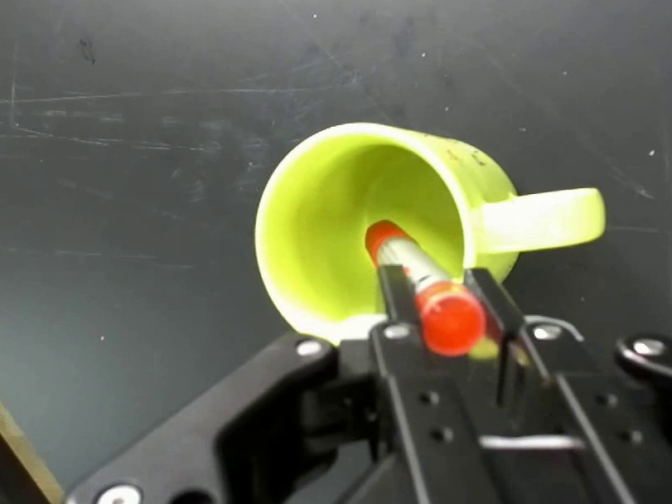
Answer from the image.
1. distance camera the spot at pixel (x=181, y=140)
[cm] Digits only.
37.1
2. Say the depth of the spot at pixel (x=211, y=257). [cm] Digits only.
37.1
3. how much further is the spot at pixel (x=214, y=217) than the spot at pixel (x=650, y=399) from the cam
[cm] Digits only.
25.4
4. Guess how far the spot at pixel (x=529, y=451) is from the lens. [cm] Digits only.
9.6
5. What is the distance between the camera and the spot at pixel (x=308, y=255) in cm? Digits only.
25.8
